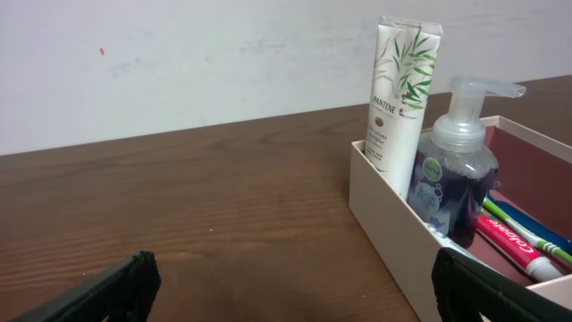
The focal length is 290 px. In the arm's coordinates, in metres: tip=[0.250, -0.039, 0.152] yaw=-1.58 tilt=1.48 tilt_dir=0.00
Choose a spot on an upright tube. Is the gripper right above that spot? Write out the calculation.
Upright tube: pixel (399, 89)
Going straight down, the gripper lands: below the picture
Gap right in the picture ≈ 0.093 m
Gap up in the picture ≈ 0.173 m
Picture right, in the arm's axes = (cos(yaw), sin(yaw)) = (cos(-1.58), sin(-1.58)) = (-0.009, -1.000)
Picture up, in the arm's axes = (-sin(yaw), cos(yaw)) = (1.000, -0.009)
Move = gap right × picture right + gap up × picture up = 0.093 × (-0.009, -1.000) + 0.173 × (1.000, -0.009) = (0.172, -0.095) m
New position = tip + move = (0.250, -0.039) + (0.172, -0.095) = (0.422, -0.134) m
Distance to move = √(0.172² + (-0.095)²) = 0.196 m
Lined up (within 0.02 m)? 0.196 ≥ 0.02, so no
